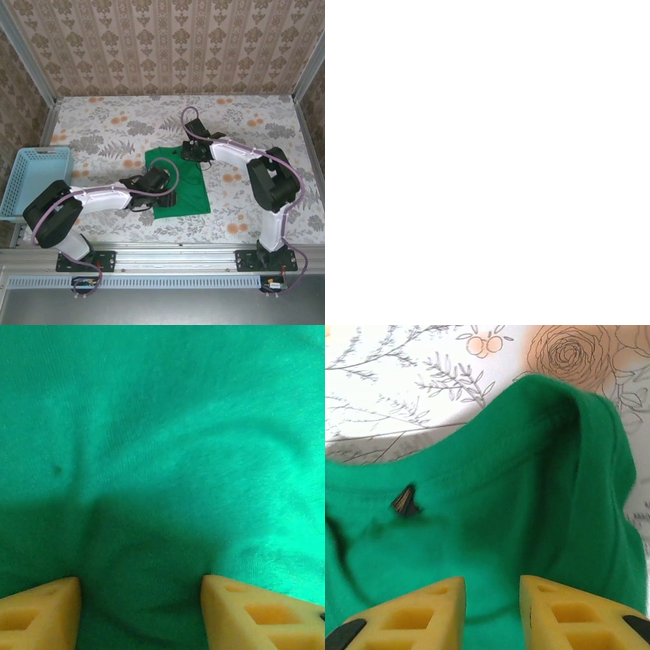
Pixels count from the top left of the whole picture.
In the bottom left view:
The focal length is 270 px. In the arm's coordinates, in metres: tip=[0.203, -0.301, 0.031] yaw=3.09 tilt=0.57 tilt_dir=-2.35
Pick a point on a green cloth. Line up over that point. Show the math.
Green cloth: pixel (141, 428)
Where the gripper would land: (141, 588)
Offset right in the picture: about -0.002 m
Offset up in the picture: about 0.054 m
Picture right, in the arm's axes = (cos(yaw), sin(yaw)) = (cos(3.09), sin(3.09)) = (-0.999, 0.052)
Picture up, in the arm's axes = (-sin(yaw), cos(yaw)) = (-0.052, -0.999)
Move = offset right * picture right + offset up * picture up = -0.002 * (-0.999, 0.052) + 0.054 * (-0.052, -0.999) = (-0.001, -0.054) m
New position = tip + move = (0.203, -0.301) + (-0.001, -0.054) = (0.202, -0.355) m
Distance to move = sqrt((-0.001)^2 + (-0.054)^2) = 0.054 m
Lined up before moving (within 0.02 m)? 0.054 >= 0.02, so no
